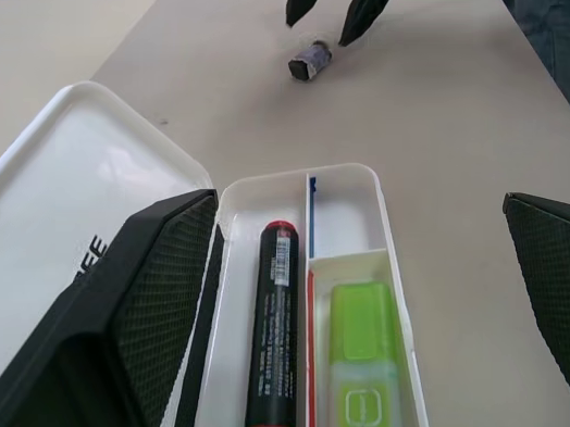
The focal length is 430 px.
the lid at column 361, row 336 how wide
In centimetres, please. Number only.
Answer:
2.5
